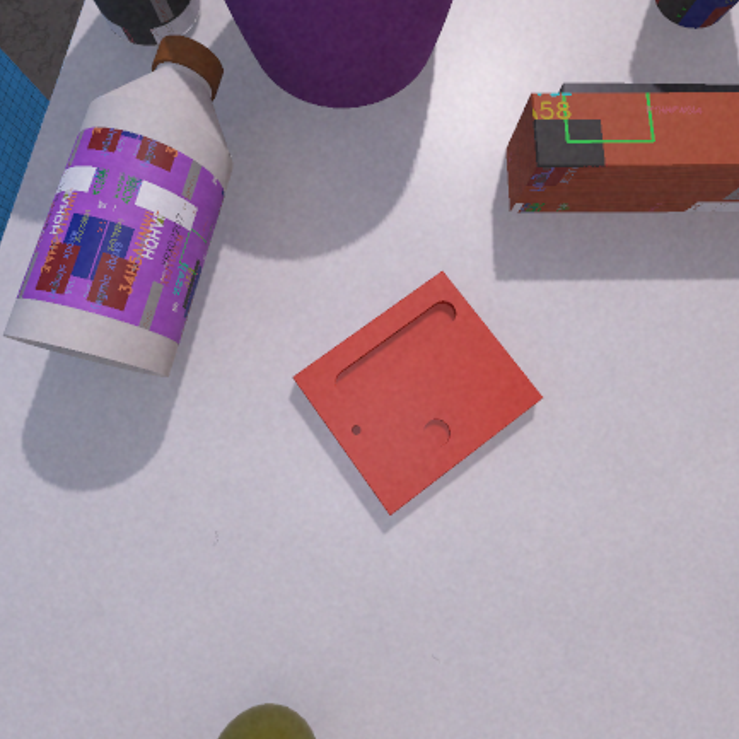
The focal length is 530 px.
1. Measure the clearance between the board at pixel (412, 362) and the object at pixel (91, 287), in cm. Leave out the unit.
5
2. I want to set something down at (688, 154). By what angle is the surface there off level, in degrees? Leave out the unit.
0
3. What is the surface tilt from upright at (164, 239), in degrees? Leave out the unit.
39
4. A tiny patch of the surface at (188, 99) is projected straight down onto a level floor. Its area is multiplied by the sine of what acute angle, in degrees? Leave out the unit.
41
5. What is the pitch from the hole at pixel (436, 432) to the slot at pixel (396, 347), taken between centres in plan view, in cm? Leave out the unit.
4
